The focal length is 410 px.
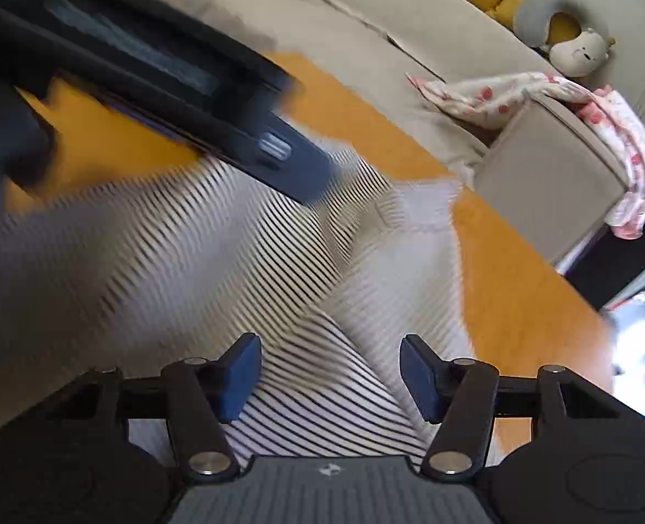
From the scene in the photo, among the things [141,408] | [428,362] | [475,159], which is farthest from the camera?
[475,159]

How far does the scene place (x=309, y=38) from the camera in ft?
2.774

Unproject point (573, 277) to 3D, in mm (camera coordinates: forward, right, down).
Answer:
(1130, 805, 55)

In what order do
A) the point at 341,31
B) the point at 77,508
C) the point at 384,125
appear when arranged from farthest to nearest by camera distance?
the point at 341,31 → the point at 384,125 → the point at 77,508

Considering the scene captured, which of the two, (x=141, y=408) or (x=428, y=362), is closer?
(x=141, y=408)

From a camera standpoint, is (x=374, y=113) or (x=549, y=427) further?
(x=374, y=113)

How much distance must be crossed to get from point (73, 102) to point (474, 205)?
393mm

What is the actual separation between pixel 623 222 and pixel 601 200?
0.768 feet

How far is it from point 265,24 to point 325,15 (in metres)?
0.319

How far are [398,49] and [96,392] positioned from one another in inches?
52.74

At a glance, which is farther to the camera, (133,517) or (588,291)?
(588,291)

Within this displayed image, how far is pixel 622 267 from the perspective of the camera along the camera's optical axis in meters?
1.029

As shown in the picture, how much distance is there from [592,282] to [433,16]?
1017 mm

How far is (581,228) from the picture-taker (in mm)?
610

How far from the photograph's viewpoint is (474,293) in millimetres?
307

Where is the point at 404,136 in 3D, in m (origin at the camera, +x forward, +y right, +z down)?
(0.458, 0.097, -0.148)

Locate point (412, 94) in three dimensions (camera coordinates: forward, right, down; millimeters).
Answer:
(853, 204, -380)

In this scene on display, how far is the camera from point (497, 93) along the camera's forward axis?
80.8 centimetres

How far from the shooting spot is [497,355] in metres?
0.269

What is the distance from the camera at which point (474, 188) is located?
2.296 ft

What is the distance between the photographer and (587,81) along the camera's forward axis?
101.7cm

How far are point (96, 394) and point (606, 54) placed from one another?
1.438 metres

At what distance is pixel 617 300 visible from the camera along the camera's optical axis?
1283 mm
